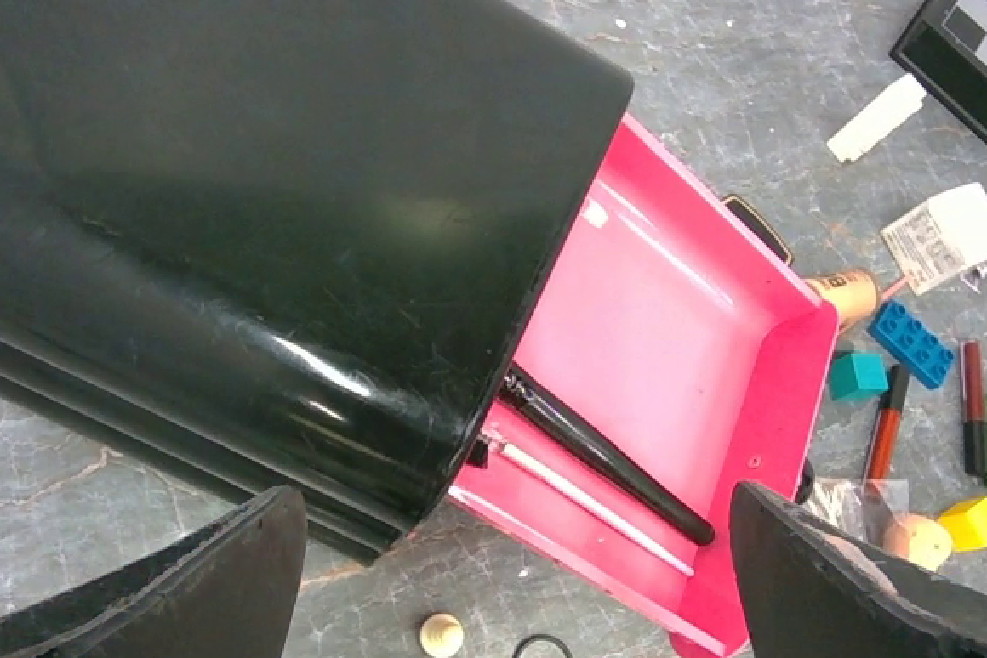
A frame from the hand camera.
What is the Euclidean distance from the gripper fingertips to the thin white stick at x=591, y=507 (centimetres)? around 13.7 cm
